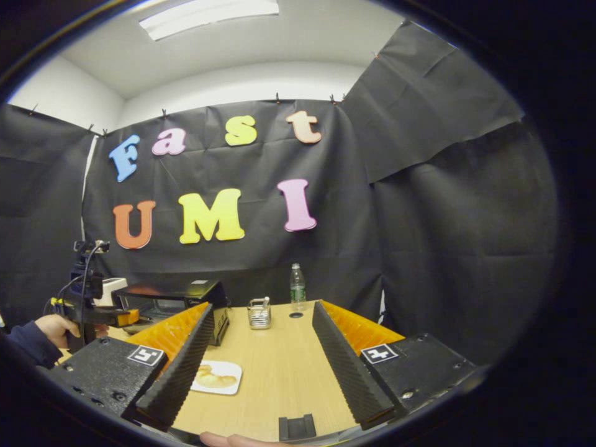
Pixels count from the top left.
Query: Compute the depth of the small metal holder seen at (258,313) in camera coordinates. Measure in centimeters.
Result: 63.5 cm.
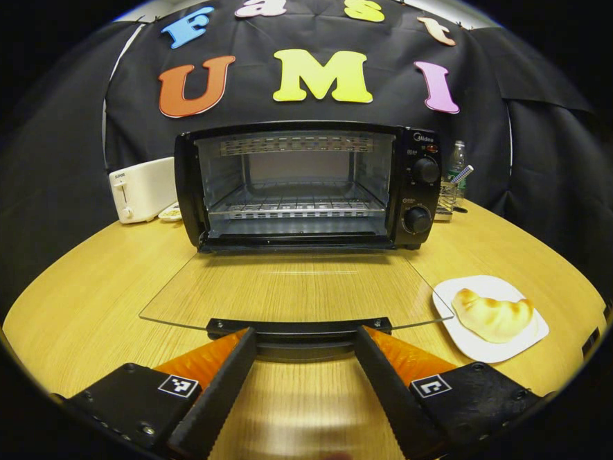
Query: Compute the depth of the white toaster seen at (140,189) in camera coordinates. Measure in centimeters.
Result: 38.9 cm.
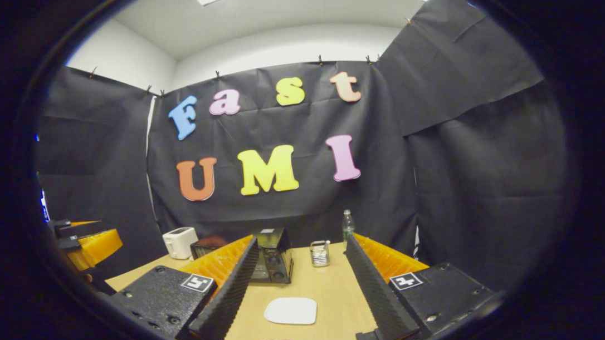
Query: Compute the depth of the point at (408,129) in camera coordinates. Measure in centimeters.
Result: 98.3 cm.
